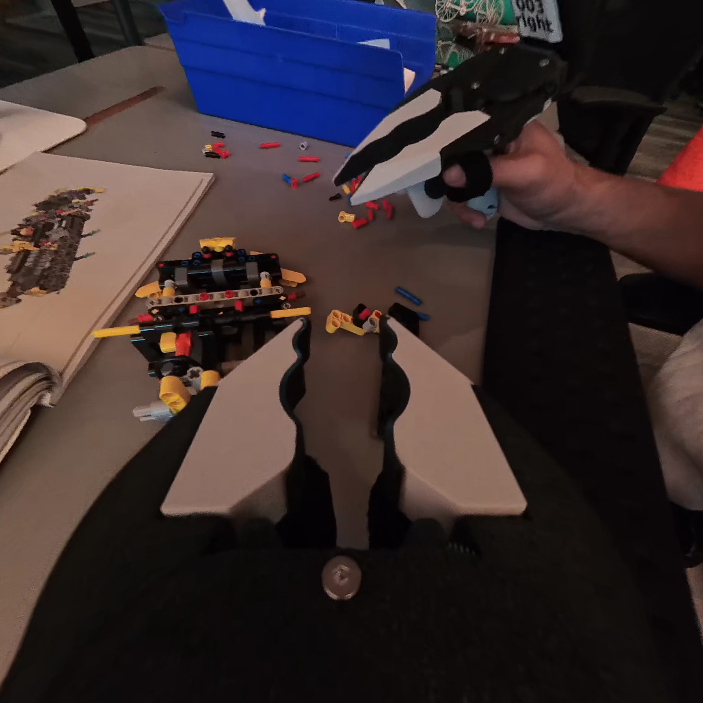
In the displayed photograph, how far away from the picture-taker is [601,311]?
24.8 centimetres

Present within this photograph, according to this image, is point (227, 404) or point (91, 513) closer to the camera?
point (91, 513)

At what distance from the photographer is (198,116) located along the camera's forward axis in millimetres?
433

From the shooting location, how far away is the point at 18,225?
278 mm

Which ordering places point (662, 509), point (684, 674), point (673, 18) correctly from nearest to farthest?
point (684, 674) < point (662, 509) < point (673, 18)

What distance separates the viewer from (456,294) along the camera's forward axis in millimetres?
276

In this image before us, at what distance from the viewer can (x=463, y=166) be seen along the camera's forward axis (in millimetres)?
225

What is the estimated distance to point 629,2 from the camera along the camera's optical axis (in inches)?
32.87

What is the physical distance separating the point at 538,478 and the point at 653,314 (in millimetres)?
362

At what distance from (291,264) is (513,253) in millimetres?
194

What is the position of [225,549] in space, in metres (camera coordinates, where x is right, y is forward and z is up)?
(-0.024, 0.062, -0.037)

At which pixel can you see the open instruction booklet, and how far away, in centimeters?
(65, 254), 26.1 centimeters

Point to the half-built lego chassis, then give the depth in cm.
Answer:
(217, 297), 21.8 cm

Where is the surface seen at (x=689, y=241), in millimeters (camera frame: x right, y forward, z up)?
(285, 277, 94)

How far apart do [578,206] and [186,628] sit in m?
0.344

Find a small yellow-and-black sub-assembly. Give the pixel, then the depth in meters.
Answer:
(354,320), 0.228 meters

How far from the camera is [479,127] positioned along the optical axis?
0.209 metres

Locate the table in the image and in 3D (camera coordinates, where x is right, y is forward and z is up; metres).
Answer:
[255,208], at (-0.096, 0.324, 0.143)

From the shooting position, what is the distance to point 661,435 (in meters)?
0.225

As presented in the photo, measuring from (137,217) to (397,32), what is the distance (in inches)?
17.82

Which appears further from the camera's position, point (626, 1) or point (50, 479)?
point (626, 1)
